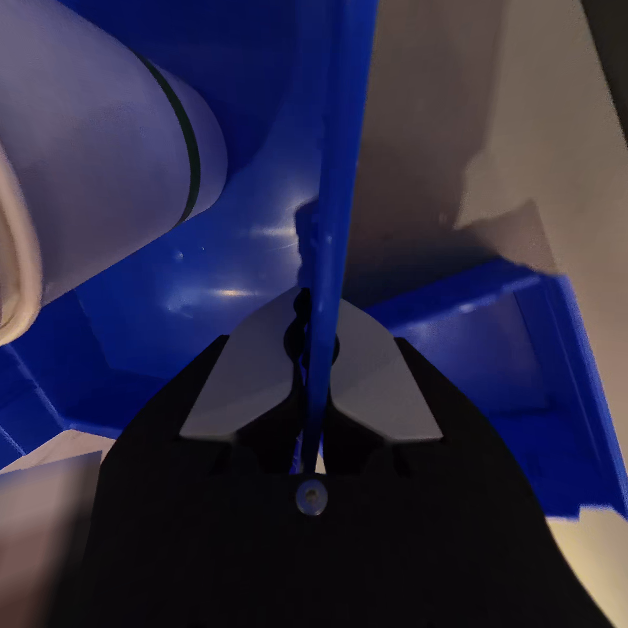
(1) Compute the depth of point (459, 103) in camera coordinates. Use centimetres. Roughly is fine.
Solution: 21
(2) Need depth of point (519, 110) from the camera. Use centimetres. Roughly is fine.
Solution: 20
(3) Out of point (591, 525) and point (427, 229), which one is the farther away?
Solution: point (591, 525)
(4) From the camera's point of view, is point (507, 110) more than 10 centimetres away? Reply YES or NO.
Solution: YES
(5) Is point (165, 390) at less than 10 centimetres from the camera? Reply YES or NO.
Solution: YES
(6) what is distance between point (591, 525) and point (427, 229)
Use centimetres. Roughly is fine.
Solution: 43
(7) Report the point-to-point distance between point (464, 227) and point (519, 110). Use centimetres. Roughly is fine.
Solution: 9
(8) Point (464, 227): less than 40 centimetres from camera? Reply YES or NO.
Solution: YES
